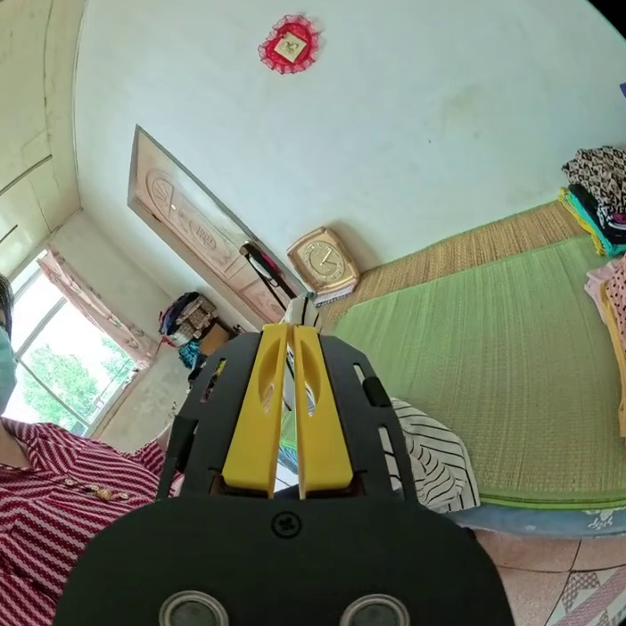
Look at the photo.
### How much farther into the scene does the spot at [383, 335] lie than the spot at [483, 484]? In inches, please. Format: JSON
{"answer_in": 19.9}

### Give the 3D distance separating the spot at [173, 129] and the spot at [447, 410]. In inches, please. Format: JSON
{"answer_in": 67.3}

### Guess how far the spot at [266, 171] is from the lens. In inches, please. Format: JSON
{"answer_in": 42.5}

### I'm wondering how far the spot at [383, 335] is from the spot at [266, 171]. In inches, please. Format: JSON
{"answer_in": 35.9}

